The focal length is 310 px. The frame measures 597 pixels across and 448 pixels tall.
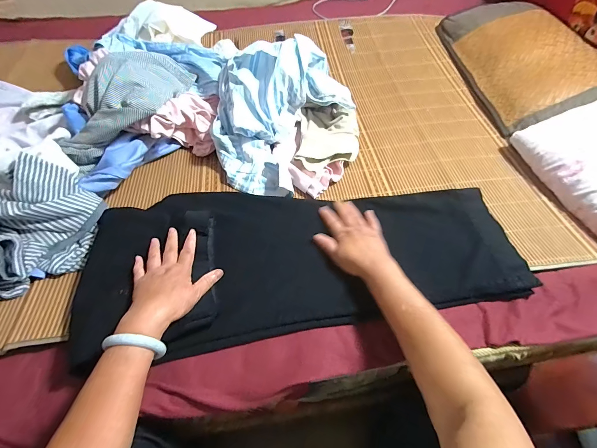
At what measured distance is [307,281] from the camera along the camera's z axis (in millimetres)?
520

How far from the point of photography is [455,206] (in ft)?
1.977

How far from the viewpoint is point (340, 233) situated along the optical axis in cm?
55.8

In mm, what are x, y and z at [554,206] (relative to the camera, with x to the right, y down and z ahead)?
(516, -35, 617)

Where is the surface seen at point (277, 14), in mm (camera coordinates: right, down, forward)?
(-79, -790, 1160)

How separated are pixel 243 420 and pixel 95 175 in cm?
53.2

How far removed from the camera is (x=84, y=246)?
1.783ft

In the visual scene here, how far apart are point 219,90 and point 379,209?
1.471ft

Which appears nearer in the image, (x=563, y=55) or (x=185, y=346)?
(x=185, y=346)

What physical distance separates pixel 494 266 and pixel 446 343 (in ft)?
0.711

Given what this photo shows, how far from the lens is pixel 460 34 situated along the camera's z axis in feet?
3.191

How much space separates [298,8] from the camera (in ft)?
3.822

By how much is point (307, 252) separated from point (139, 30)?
3.082ft

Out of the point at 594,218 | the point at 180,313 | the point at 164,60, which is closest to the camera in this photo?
the point at 180,313

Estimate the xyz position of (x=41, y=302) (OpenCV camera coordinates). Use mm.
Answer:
(-417, 128, 497)

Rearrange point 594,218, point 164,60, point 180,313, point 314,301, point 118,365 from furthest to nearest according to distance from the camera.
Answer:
point 164,60, point 594,218, point 314,301, point 180,313, point 118,365

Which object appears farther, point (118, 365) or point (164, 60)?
point (164, 60)

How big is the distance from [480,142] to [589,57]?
1.171 feet

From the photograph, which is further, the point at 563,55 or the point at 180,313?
the point at 563,55

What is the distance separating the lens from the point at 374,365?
466mm

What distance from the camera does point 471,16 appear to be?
975 mm

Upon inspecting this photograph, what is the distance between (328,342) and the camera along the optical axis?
0.461 m

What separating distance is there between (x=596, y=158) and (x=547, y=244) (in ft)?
0.660
